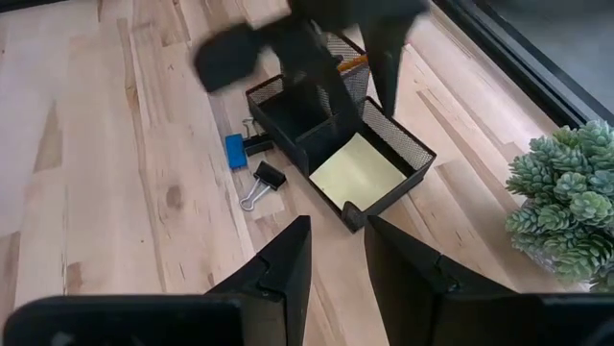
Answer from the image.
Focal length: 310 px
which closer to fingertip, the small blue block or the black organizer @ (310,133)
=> It's the black organizer that's closer.
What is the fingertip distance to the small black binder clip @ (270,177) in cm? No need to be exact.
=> Roughly 24 centimeters.
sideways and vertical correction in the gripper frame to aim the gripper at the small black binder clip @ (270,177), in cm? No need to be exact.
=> Go 6 centimeters to the left and 7 centimeters down.
